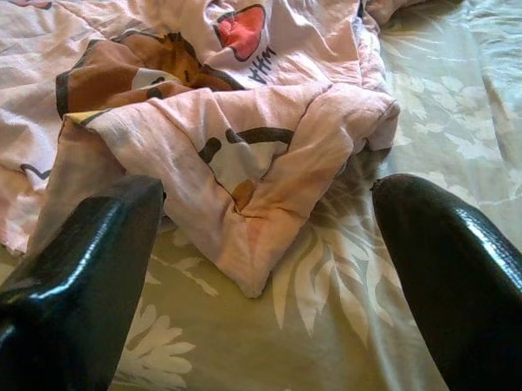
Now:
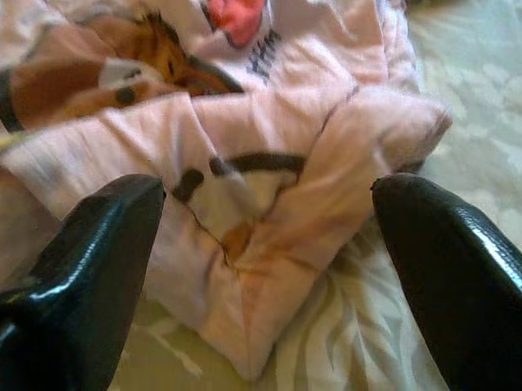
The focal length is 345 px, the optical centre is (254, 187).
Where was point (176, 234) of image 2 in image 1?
[201, 184]
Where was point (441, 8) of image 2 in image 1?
[410, 31]
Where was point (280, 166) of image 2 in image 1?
[275, 139]
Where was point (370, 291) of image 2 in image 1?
[345, 240]
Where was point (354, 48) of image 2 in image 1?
[335, 62]
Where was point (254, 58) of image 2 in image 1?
[254, 68]
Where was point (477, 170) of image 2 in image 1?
[432, 157]
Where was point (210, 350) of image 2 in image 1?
[223, 278]
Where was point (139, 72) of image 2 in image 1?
[163, 79]
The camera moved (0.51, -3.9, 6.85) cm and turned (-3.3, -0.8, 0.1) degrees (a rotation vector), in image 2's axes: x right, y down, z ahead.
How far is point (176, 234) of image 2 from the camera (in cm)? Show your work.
In image 1: (201, 184)
Lens distortion: small
Corrected for the turn = (201, 184) rotated by (3.3, 0.8, -0.1) degrees = (206, 164)
Parallax in y = 164 − 234 = -70 px
Pixels from centre = 164 − 187 = -23 px
Depth = (focal length × move down − pixels from centre × move ahead) ÷ parallax = (345 × (-3.9) − (-23) × 6.85) ÷ (-70) = (-1345.5 − (-157.55)) ÷ (-70) = -1187.95 ÷ (-70) = 17.0 cm
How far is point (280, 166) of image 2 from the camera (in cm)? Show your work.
In image 1: (275, 139)
Lens distortion: small
Corrected for the turn = (275, 139) rotated by (3.3, 0.8, -0.1) degrees = (280, 118)
Parallax in y = 118 − 166 = -48 px
Pixels from centre = 118 − 187 = -69 px
Depth = (focal length × move down − pixels from centre × move ahead) ÷ parallax = (345 × (-3.9) − (-69) × 6.85) ÷ (-48) = (-1345.5 − (-472.65)) ÷ (-48) = -872.85 ÷ (-48) = 18.2 cm
